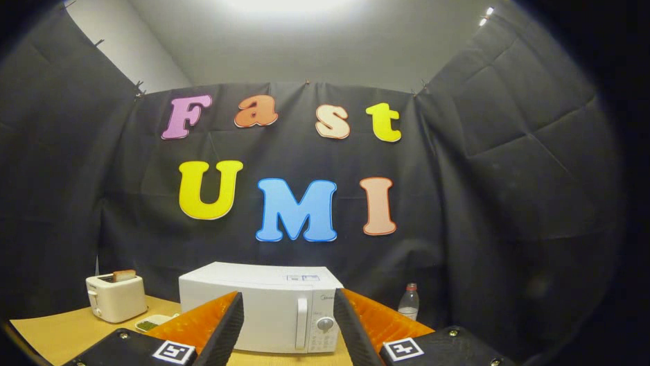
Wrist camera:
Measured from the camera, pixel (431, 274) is 81.3 cm away.
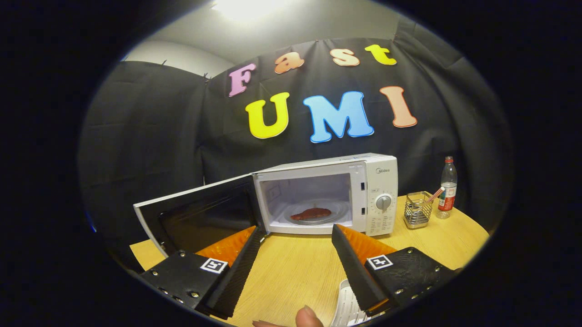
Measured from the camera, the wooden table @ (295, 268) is 25.9 cm away.
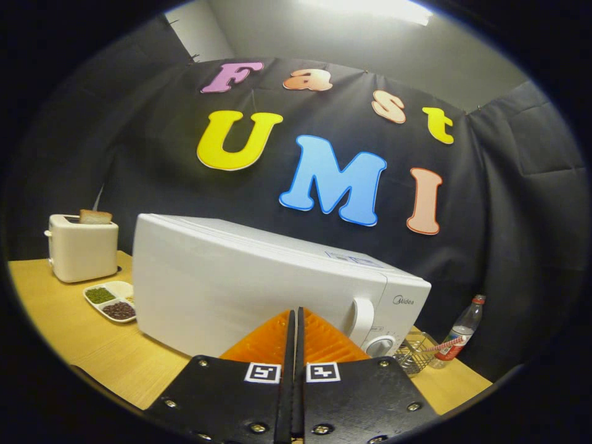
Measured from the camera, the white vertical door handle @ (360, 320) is 15.3 cm away.
